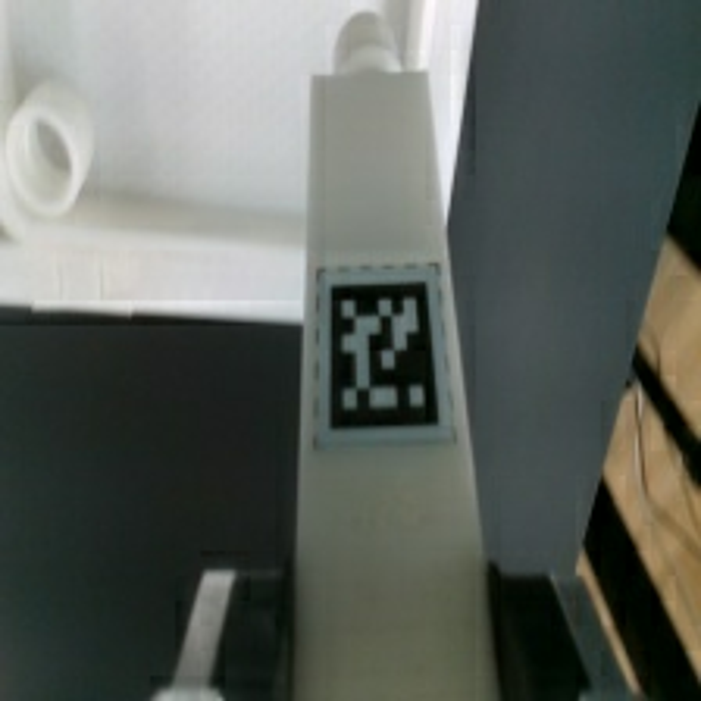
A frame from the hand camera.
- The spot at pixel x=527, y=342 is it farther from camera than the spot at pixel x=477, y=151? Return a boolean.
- True
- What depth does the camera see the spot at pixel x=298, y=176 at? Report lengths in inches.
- Approximately 11.3 in
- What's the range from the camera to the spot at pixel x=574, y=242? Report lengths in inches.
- Approximately 13.0 in
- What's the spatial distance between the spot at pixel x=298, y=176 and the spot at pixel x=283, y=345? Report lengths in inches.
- Approximately 2.7 in
